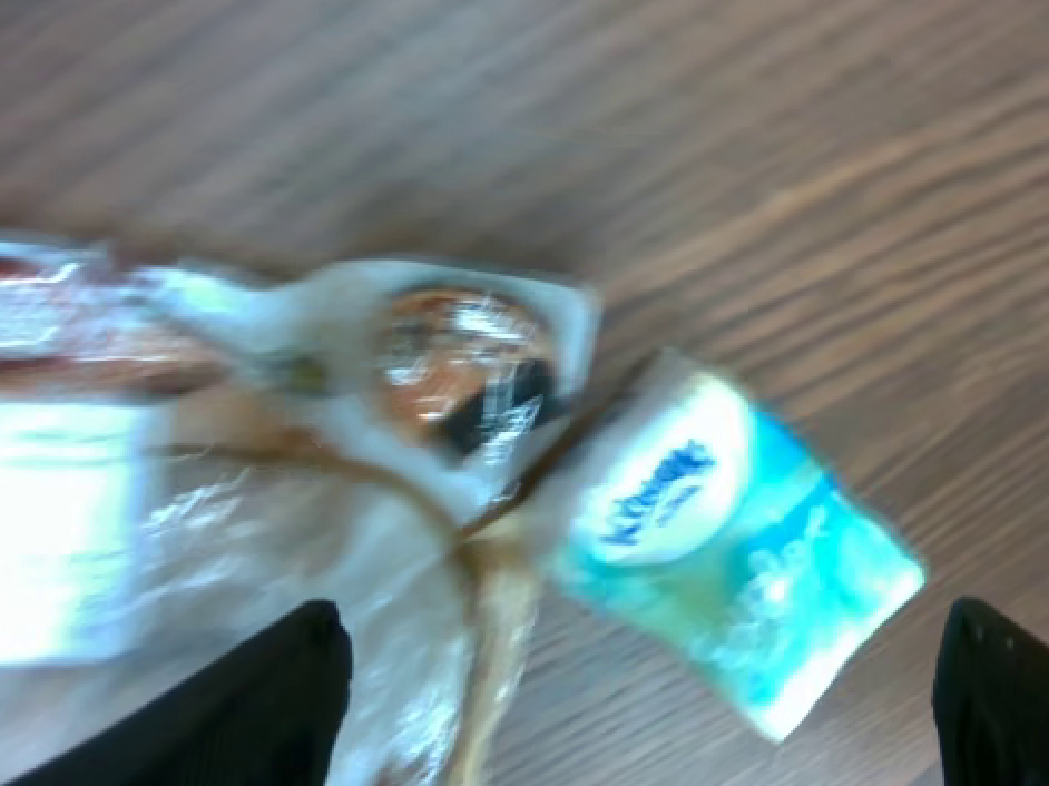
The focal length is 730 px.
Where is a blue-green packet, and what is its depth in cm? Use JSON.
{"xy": [707, 537], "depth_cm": 14.4}
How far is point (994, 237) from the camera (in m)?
0.177
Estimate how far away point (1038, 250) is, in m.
0.180
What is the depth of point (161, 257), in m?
0.139
